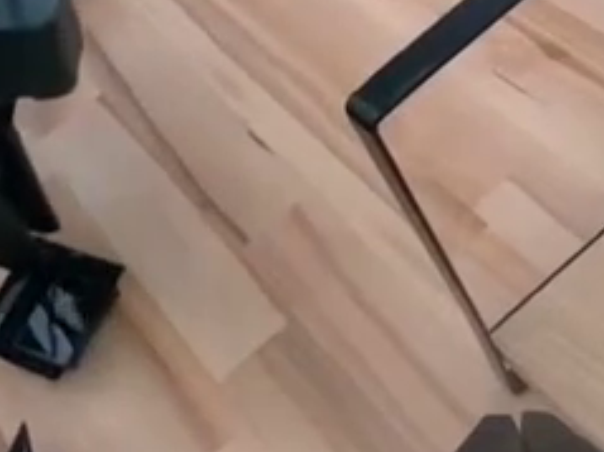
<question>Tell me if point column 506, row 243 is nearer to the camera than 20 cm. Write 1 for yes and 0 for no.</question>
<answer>0</answer>
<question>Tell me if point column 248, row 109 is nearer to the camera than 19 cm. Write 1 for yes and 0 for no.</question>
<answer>0</answer>
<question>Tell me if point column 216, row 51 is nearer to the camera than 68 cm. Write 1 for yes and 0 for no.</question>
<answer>1</answer>
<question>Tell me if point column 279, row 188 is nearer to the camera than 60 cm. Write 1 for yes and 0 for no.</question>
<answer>1</answer>
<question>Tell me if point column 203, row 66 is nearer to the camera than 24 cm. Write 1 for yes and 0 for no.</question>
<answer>0</answer>
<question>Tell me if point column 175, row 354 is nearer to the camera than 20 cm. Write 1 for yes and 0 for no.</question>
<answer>0</answer>
